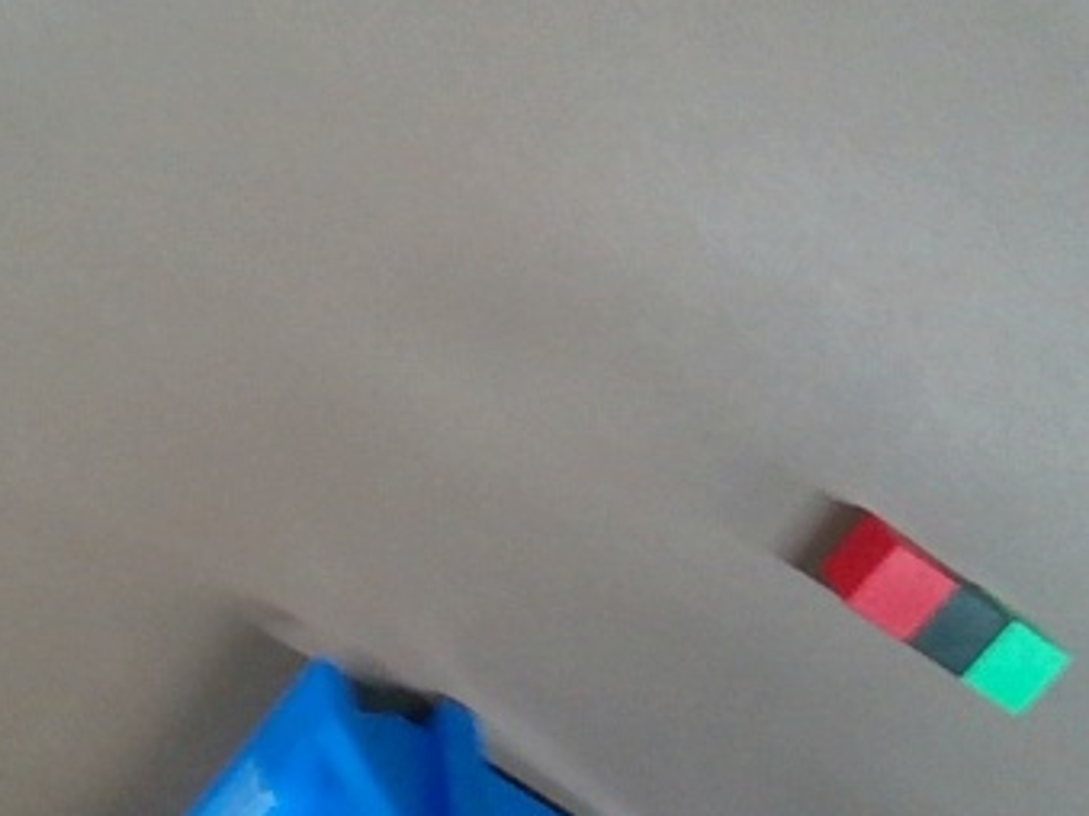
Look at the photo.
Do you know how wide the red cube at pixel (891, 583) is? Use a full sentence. The real-world width of the red cube at pixel (891, 583) is close to 5 cm.
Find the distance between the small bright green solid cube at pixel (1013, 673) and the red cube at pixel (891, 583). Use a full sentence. The straight-line distance between the small bright green solid cube at pixel (1013, 673) and the red cube at pixel (891, 583) is 7 cm.
